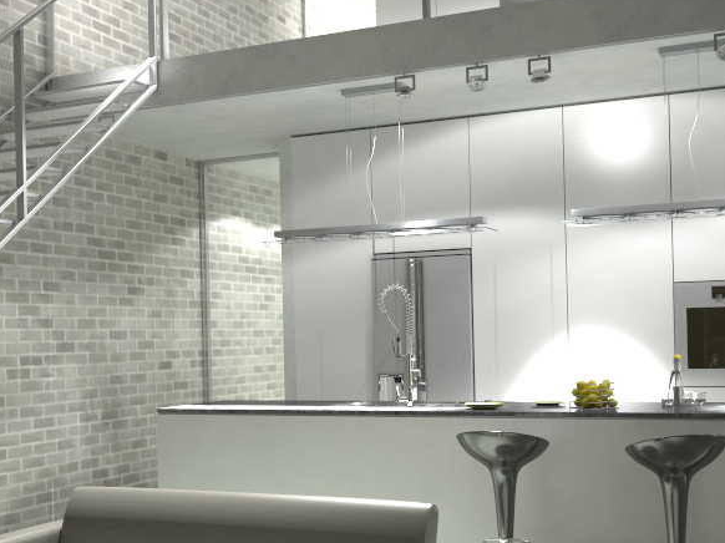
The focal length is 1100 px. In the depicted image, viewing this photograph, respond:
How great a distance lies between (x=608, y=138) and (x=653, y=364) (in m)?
1.57

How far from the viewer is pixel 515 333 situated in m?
8.01

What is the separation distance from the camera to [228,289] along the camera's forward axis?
960cm

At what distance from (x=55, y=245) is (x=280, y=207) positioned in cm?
185

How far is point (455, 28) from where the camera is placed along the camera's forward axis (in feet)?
22.0

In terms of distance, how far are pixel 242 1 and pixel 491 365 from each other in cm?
471

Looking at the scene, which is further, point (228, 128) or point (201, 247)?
point (201, 247)

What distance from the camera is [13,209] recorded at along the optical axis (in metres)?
7.34

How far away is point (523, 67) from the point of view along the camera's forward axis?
6853 mm

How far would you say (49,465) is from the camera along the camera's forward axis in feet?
24.8

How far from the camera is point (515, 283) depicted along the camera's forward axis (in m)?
8.03

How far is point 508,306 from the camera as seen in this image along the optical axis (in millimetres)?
8031

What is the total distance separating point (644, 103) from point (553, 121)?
610 mm

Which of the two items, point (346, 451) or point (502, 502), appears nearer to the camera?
point (502, 502)

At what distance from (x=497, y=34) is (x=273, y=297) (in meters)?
3.59

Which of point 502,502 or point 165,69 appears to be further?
point 165,69

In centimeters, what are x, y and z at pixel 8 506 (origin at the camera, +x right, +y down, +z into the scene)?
(-236, 156, 711)

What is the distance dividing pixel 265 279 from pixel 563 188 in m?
2.78

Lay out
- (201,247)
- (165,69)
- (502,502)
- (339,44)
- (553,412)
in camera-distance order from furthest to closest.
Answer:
(201,247) → (165,69) → (339,44) → (553,412) → (502,502)

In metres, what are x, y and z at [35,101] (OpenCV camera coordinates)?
(-2.29, -1.19, 7.64)

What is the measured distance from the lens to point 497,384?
26.4 ft

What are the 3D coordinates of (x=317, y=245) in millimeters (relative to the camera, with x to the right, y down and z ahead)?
(-356, -197, 8599)

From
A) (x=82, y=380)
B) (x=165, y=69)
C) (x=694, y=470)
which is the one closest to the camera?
(x=694, y=470)
